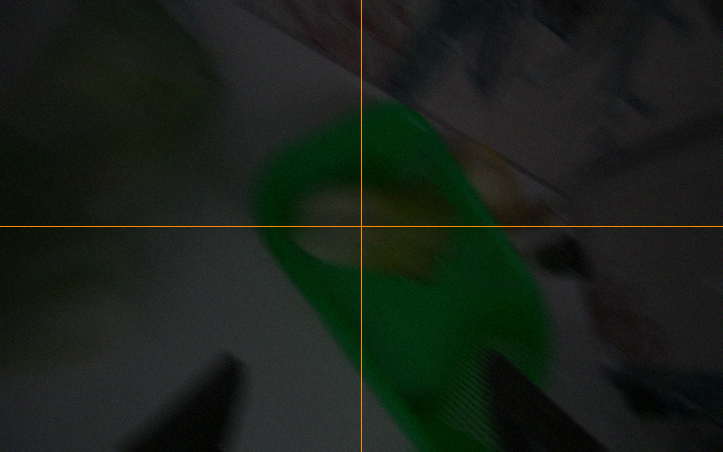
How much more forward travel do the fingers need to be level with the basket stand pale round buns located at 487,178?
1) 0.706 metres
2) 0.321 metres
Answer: 2) 0.321 metres
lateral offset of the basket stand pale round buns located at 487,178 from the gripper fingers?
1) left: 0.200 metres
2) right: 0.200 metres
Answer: 2) right: 0.200 metres
